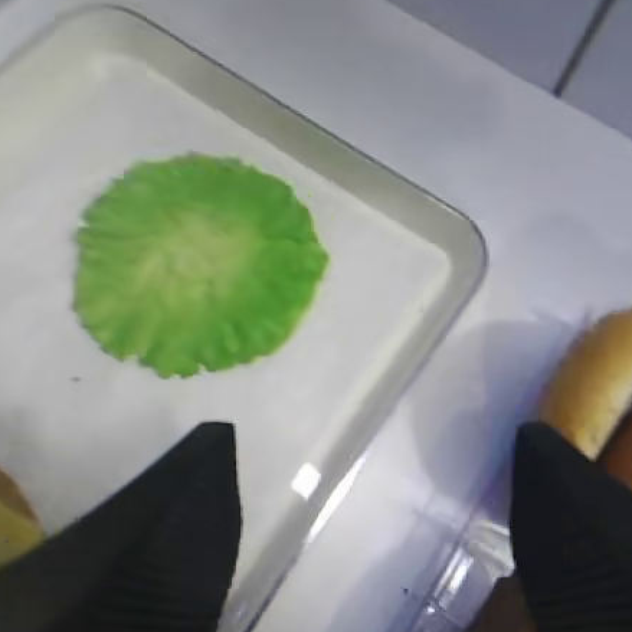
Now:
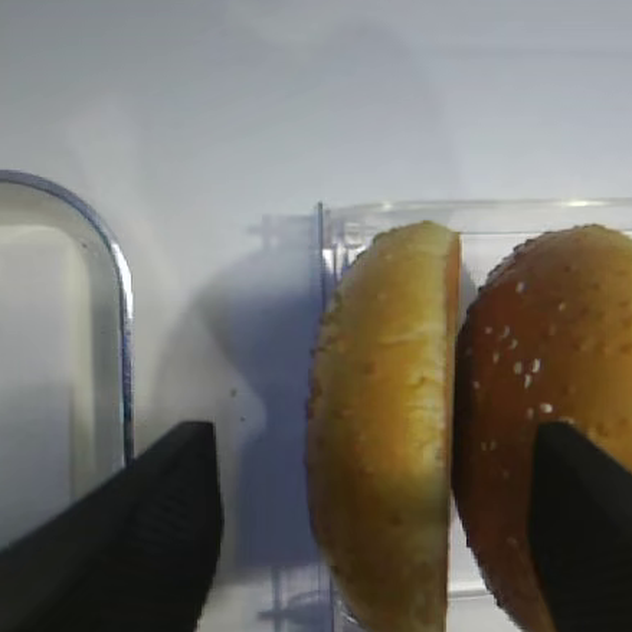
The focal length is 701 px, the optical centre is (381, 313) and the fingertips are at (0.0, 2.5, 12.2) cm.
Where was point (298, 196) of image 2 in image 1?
[566, 305]
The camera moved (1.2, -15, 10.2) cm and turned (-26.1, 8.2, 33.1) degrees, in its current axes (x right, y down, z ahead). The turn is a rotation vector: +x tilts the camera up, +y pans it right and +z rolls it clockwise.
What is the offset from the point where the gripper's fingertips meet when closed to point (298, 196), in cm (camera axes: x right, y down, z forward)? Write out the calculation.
In image 1: (566, 305)
Lens distortion: small
Without the rotation = (566, 305) rotated by (26.1, -8.2, -33.1) degrees = (348, -106)
Shift in y = -106 - 196 = -302 px
Pixels from centre = -106 - 313 = -419 px
Depth = (focal length * move down - pixels from centre * move ahead) / shift = (701 * (-15) - (-419) * 10.2) / (-302) = (-10515 - (-4273.8)) / (-302) = -6241.2 / (-302) = 20.7 cm
Right of the camera = (x - centre x) * depth / focal length = (298 - 381) * 20.7 / 701 = -2.5 cm
Down from the camera = (y - centre y) * depth / focal length = (196 - 313) * 20.7 / 701 = -3.5 cm
Offset = (right, down, depth) - fingertips = (-2.5, -3.5, 20.7) - (0.0, 2.5, 12.2) = (-2.5, -6.0, 8.5) cm
If I closed now, would that point be between the fingertips? no
